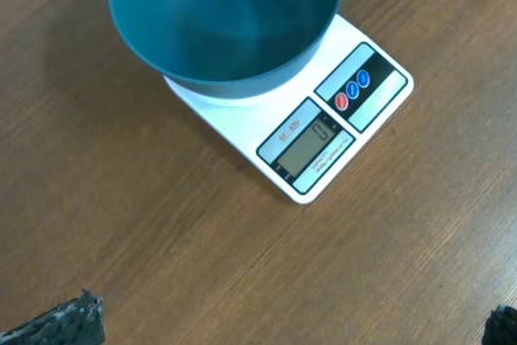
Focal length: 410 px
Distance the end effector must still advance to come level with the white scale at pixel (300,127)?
26.3 cm
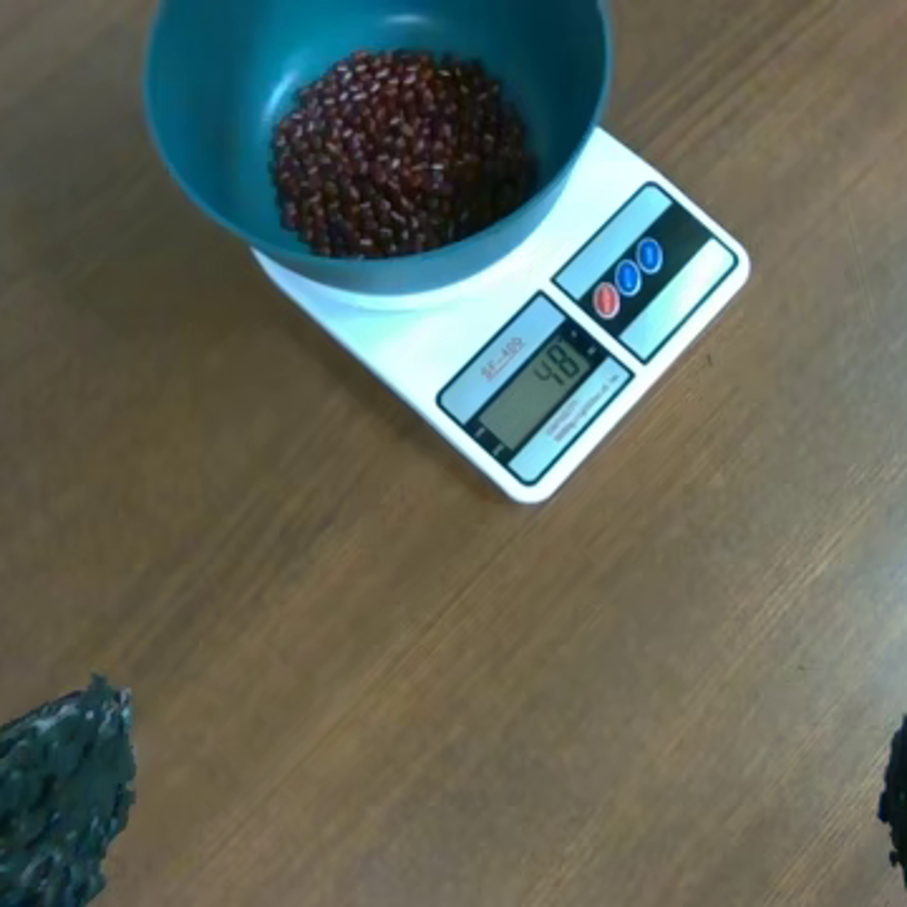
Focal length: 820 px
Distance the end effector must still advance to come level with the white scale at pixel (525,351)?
26.3 cm
